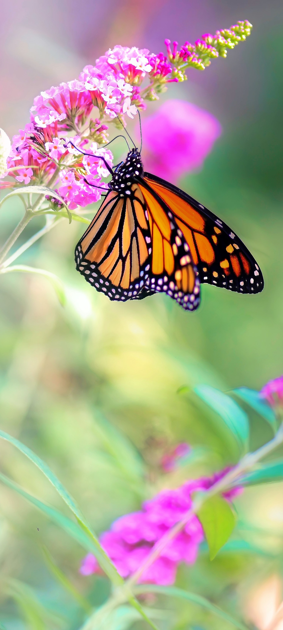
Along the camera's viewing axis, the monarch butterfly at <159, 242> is 7.7 in out.
